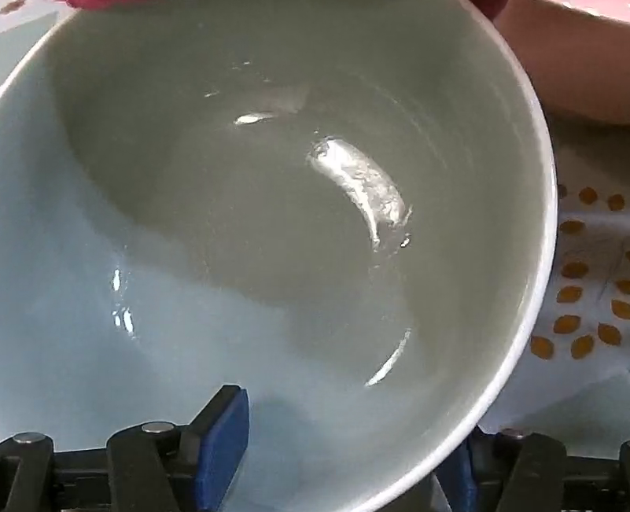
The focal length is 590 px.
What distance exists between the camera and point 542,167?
0.10m

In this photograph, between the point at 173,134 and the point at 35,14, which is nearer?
the point at 173,134

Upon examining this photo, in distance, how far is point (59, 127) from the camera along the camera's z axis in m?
0.16

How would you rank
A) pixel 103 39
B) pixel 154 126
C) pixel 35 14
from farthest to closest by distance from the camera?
pixel 35 14
pixel 154 126
pixel 103 39

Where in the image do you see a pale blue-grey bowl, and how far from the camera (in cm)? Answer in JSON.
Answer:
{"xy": [244, 216], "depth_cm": 18.1}

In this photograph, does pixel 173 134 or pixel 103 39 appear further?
pixel 173 134

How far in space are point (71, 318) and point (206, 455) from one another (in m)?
0.08

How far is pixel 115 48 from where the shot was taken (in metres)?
0.15

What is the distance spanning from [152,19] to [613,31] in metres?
0.15

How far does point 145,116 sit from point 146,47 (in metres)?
0.02

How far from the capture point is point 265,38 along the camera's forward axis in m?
0.15

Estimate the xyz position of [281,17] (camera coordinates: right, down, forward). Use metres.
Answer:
(-0.009, -0.063, 0.147)

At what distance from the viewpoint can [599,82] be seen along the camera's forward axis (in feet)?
0.67

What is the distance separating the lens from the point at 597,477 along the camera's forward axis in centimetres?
8.6

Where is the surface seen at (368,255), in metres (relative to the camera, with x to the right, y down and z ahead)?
(0.015, 0.000, 0.169)

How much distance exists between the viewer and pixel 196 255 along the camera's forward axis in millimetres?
182

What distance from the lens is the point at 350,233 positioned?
171 millimetres

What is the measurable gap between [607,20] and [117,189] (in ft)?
0.57
